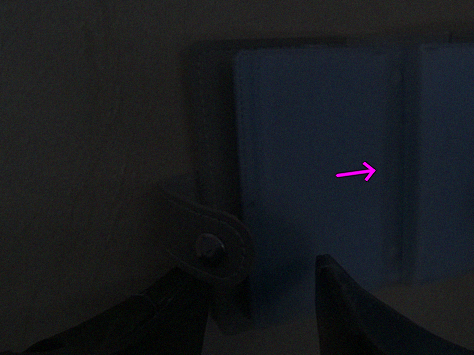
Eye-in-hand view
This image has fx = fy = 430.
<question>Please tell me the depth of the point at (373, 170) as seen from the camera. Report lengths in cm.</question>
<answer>Roughly 15.9 centimeters from the viewpoint.</answer>
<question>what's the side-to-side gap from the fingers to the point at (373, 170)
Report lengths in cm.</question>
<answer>Approximately 4.1 centimeters right.</answer>
